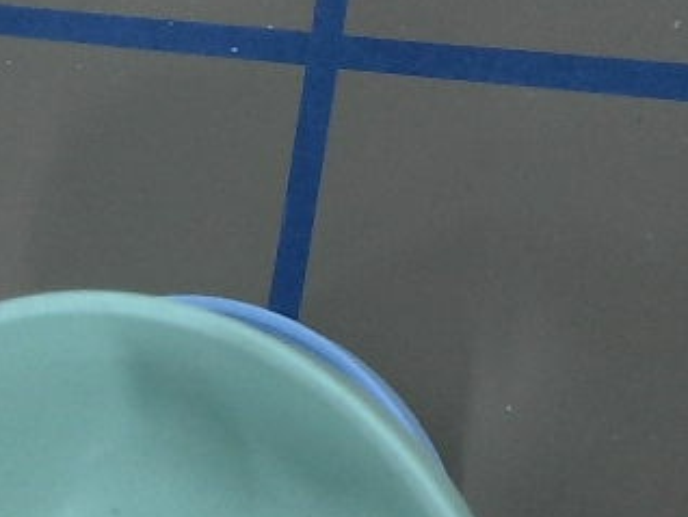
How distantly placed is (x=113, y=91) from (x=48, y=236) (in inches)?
1.94

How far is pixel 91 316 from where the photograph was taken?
7.37 inches

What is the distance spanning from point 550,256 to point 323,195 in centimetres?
6.8

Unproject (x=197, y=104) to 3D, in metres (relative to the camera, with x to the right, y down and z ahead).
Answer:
(-0.044, -0.046, 0.302)

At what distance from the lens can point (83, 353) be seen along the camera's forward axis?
193 mm

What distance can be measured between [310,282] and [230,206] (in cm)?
3.4

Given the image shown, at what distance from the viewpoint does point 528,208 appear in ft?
0.873

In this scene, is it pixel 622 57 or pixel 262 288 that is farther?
pixel 262 288

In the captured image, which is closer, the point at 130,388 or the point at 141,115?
the point at 130,388

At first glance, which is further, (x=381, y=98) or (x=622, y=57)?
(x=381, y=98)

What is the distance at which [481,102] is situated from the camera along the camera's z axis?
0.271m

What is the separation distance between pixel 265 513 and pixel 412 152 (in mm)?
114

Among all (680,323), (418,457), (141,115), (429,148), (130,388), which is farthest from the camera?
(141,115)

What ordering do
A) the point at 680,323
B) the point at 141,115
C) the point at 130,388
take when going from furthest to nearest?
the point at 141,115 → the point at 680,323 → the point at 130,388

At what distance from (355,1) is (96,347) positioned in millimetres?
139

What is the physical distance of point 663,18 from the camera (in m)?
0.254

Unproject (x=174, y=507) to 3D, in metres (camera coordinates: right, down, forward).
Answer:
(-0.034, 0.050, 0.209)

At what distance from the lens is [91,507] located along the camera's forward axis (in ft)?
0.695

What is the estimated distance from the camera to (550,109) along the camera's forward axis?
26.5 cm

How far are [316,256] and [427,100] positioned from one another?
0.054 m

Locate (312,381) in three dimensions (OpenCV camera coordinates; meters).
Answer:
(-0.005, 0.022, 0.182)

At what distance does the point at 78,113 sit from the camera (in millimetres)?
316

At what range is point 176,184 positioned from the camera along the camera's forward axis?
30.3cm
